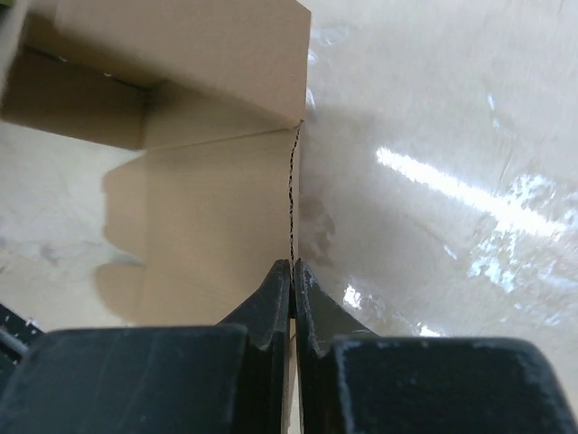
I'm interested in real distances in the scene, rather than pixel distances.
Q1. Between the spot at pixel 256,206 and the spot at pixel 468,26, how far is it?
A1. 176 millimeters

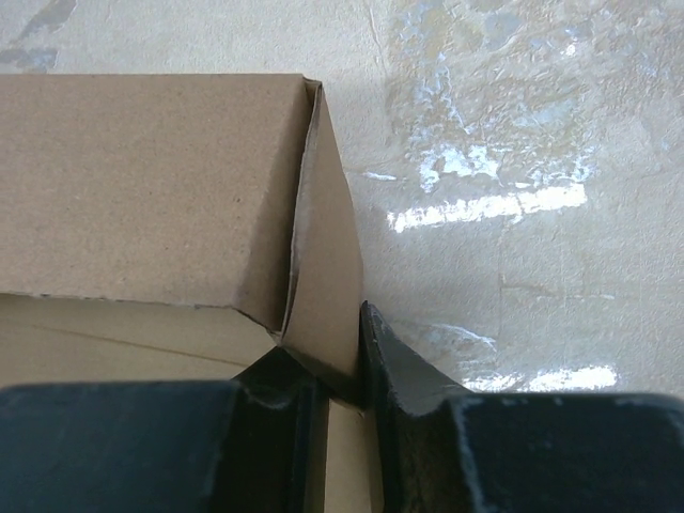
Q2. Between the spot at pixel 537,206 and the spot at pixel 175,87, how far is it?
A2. 127 millimeters

